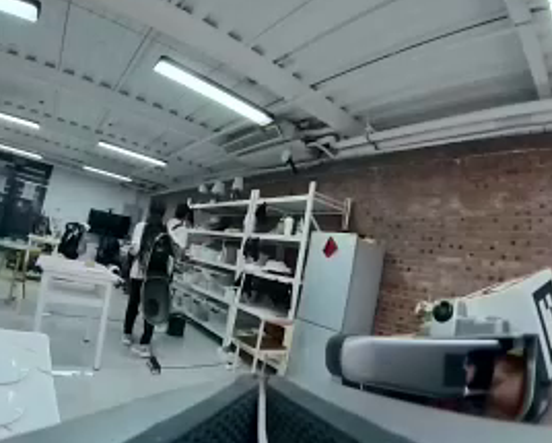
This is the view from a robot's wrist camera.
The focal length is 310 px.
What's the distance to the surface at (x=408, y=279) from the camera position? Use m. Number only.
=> 2.74
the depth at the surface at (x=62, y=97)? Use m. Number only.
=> 3.85
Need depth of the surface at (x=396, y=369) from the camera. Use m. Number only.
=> 0.13
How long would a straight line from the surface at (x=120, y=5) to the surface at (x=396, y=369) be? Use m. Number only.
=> 2.66
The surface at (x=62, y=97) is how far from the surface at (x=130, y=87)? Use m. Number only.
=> 1.39
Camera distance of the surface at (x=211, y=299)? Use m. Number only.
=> 4.21
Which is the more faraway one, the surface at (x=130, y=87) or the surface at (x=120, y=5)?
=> surface at (x=130, y=87)
